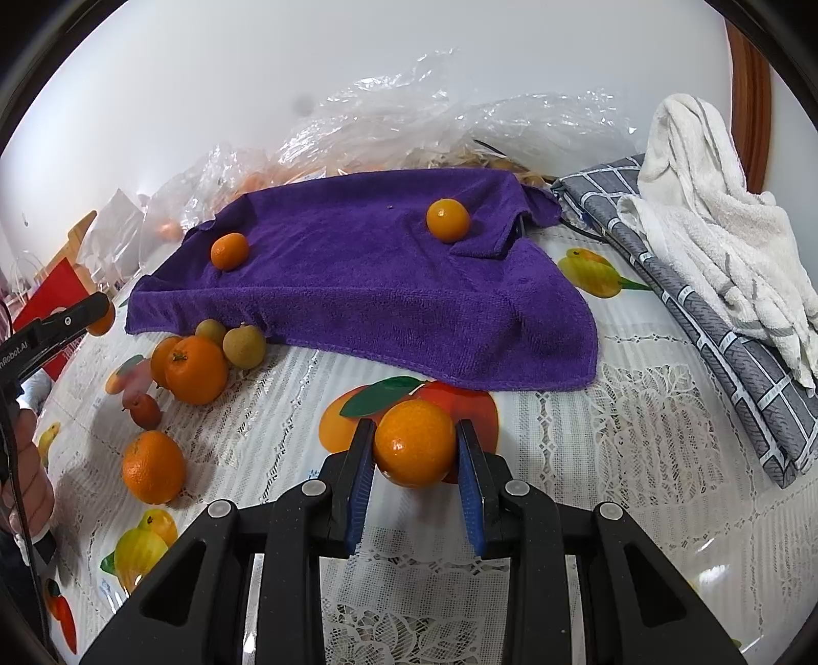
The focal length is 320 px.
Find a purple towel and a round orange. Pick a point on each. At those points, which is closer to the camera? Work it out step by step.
Purple towel: at (345, 268), depth: about 22.6 cm
Round orange: at (415, 446), depth: about 9.9 cm
Depths: 9.9 < 22.6
Closer to the camera: round orange
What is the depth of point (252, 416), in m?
0.15
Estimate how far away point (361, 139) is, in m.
0.32
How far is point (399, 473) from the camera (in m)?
0.10
